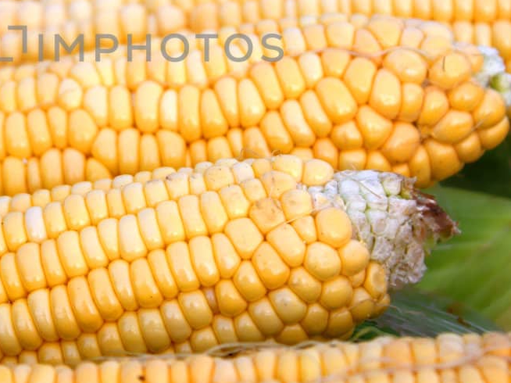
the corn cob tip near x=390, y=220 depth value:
299 mm
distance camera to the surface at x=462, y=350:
290 mm
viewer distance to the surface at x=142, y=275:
300 mm
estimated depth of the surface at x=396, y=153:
316 mm
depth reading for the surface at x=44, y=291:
303 mm
